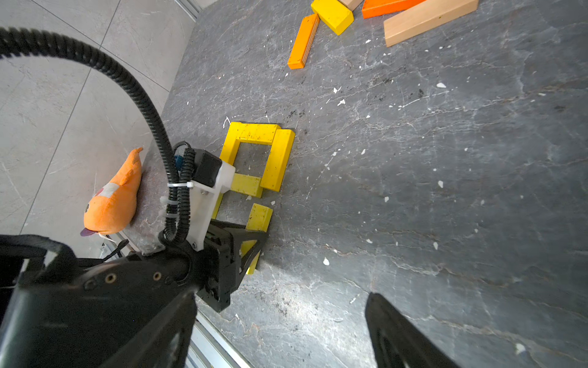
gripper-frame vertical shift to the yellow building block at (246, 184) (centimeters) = down by 6
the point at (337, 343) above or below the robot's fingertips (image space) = below
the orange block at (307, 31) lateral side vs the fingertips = right
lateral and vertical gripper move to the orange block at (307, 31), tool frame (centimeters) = right by 4, up by 15
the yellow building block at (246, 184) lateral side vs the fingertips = left
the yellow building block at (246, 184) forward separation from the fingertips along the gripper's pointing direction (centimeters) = 24
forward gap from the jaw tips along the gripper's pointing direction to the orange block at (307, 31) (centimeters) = 36
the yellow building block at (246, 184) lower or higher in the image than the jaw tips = higher
